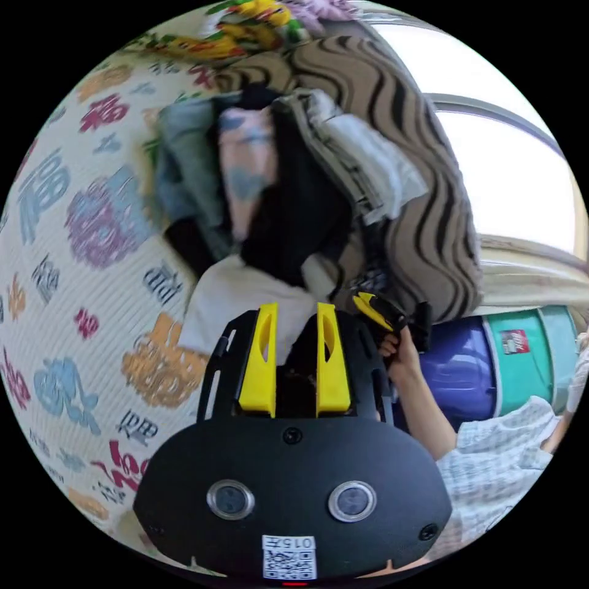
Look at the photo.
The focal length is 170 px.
Input: At what distance from the camera does the spot at pixel (225,223) appear? I need it in inches. Tell me briefly.
Output: About 14.2 inches from the camera.
Input: what is distance of the spot at pixel (202,281) to the camera
I need it in inches. Tell me briefly.
Output: About 13.3 inches from the camera.
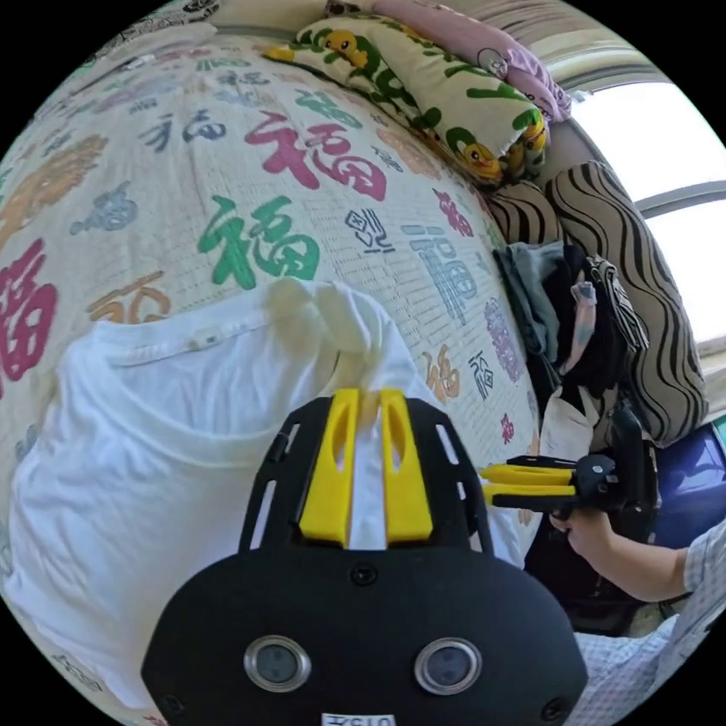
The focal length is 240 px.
Input: At what distance from the camera does the spot at pixel (475,205) appear? I need it in inches. Tell me briefly.
Output: About 19.5 inches from the camera.
Input: what is distance of the spot at pixel (301,331) to the camera
I need it in inches. Tell me briefly.
Output: About 6.3 inches from the camera.
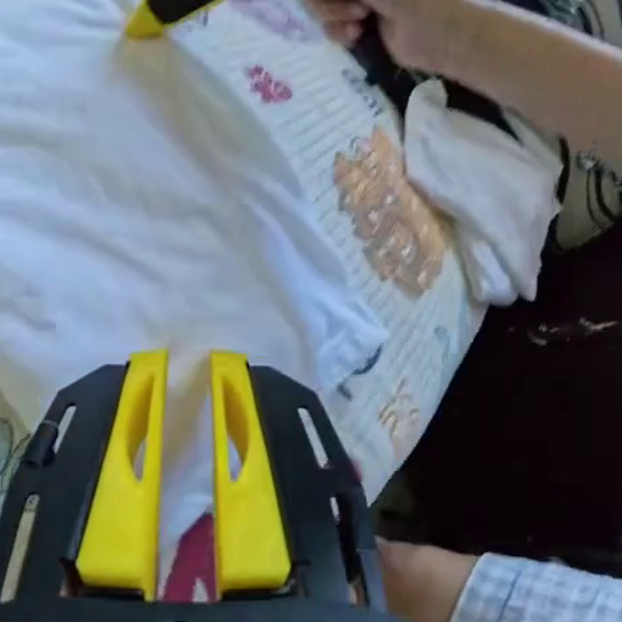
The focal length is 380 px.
Input: At what distance from the camera does the spot at pixel (253,86) appear? I need it in inches. Tell me briefly.
Output: About 10.2 inches from the camera.
Input: what is distance of the spot at pixel (67,518) to the camera
I need it in inches. Tell me briefly.
Output: About 2.1 inches from the camera.
